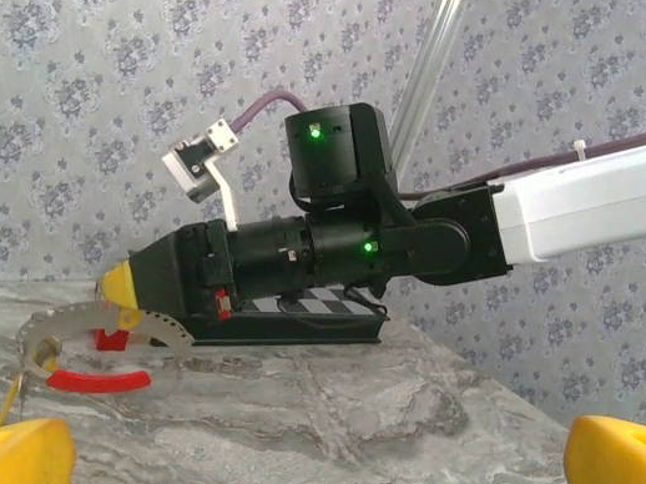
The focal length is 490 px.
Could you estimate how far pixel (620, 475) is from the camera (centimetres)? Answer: Around 7.8cm
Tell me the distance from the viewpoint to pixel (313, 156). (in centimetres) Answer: Around 33.4cm
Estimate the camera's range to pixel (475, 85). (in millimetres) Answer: Around 902mm
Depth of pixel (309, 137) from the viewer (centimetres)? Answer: Around 33.3cm
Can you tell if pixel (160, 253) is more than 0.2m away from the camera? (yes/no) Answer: Yes
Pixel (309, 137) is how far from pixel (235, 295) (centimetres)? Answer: Around 11.6cm
